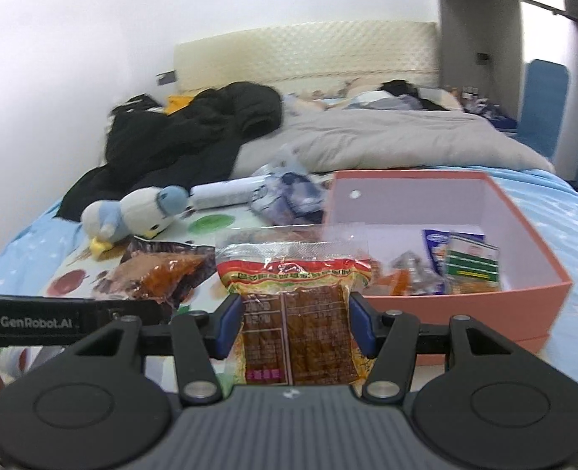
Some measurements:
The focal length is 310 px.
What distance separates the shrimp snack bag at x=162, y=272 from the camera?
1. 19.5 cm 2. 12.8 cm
1. 19.5 cm
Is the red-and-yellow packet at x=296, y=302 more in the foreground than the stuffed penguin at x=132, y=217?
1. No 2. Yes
2. Yes
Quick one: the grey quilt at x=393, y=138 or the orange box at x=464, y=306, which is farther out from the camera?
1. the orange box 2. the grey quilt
2. the grey quilt
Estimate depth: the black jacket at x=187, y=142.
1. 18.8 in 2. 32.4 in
2. 32.4 in
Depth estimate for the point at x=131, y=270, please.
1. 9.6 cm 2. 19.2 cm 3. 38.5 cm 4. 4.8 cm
2. 19.2 cm
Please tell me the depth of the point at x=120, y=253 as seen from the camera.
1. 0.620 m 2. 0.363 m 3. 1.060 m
1. 0.620 m
